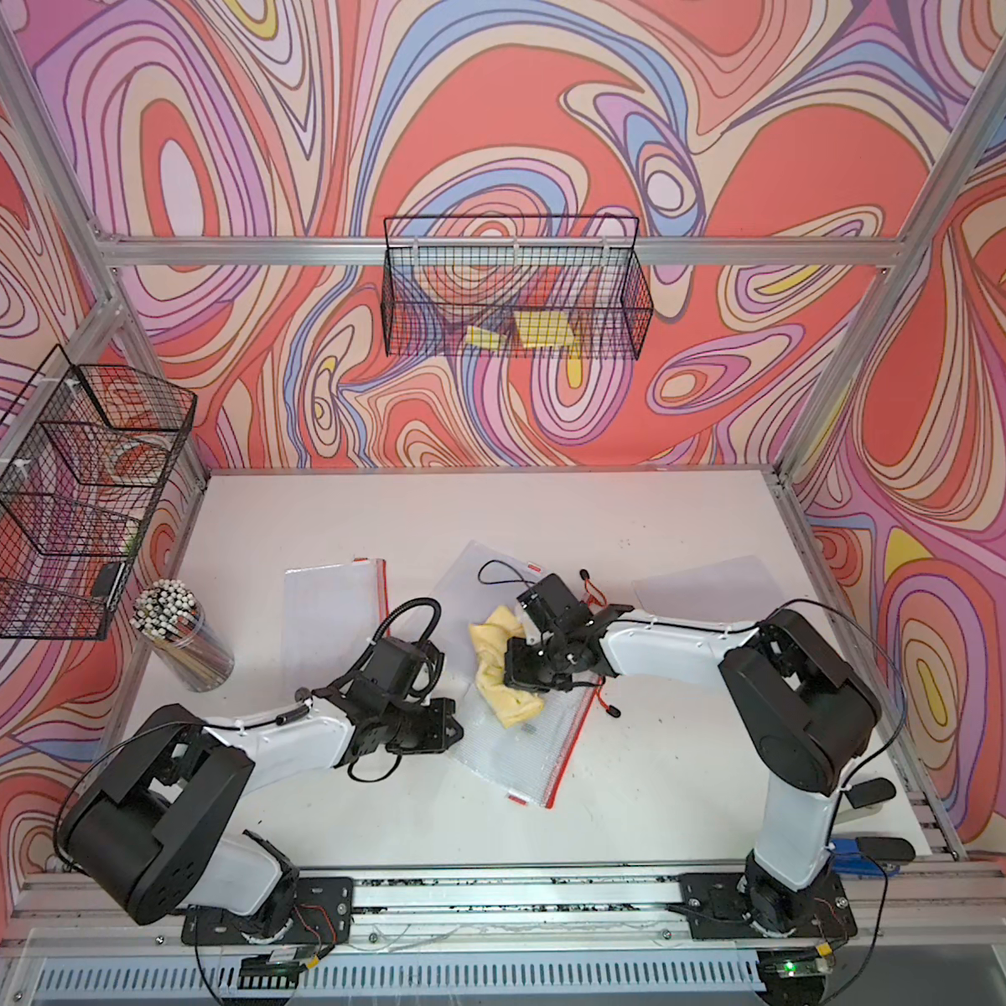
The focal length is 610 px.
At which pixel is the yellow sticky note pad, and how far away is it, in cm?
(537, 327), 91.5 cm
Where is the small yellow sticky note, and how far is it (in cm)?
(482, 337), 83.9 cm
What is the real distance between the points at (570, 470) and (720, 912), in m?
0.792
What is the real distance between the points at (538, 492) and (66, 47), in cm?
96.0
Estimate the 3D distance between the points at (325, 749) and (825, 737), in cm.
44.8
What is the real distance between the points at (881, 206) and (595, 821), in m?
0.960
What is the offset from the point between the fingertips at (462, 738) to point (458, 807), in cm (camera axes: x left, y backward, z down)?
0.5, 4.0, 8.1
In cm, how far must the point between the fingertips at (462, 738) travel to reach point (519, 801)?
11.4
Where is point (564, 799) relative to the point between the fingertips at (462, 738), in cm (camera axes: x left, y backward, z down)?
-14.1, 3.5, 7.2
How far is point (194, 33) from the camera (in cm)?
73.6
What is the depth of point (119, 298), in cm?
94.6
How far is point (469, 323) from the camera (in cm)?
103.2
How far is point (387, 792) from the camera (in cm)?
84.7
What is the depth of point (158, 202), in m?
0.869
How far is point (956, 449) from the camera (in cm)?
83.4
